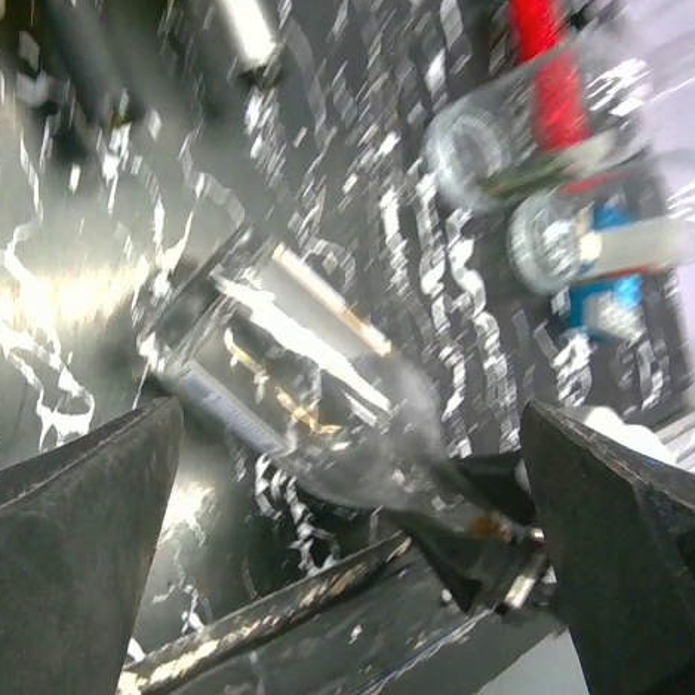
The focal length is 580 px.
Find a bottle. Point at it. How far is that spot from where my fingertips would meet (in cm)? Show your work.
Where the fingertips would meet: at (350, 415), depth ~ 14.9 cm
Bottle: at (594, 80), depth ~ 37.4 cm
Ahead = object depth - fingertip depth = 37.4 - 14.9 = 22.5 cm
Right of the fingertips ~ 15.6 cm
Down from the fingertips ~ -19.0 cm
Distance = sqrt(ahead**2 + right**2 + down**2) = sqrt(22.5**2 + 15.6**2 + (-19.0)**2) = 33.3 cm
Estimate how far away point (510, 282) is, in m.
0.53
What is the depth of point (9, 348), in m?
0.28
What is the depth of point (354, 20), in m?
0.44
